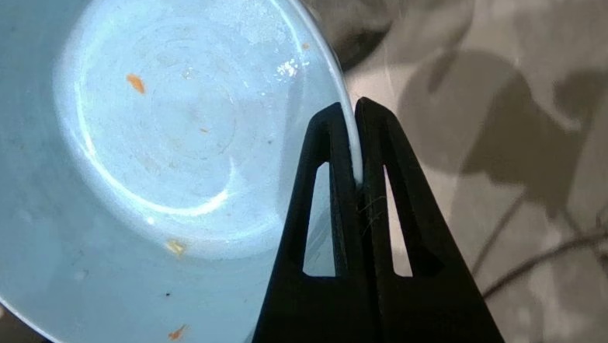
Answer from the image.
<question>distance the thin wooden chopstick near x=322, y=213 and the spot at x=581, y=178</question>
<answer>This photo doesn't show any thin wooden chopstick.</answer>
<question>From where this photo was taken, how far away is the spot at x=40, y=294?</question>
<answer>About 150 millimetres</answer>
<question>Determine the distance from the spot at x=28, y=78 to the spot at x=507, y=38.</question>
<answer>About 517 millimetres</answer>
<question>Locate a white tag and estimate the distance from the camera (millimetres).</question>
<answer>No white tag in view, so I can't say.</answer>
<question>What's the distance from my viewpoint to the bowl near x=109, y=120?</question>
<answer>About 165 millimetres</answer>
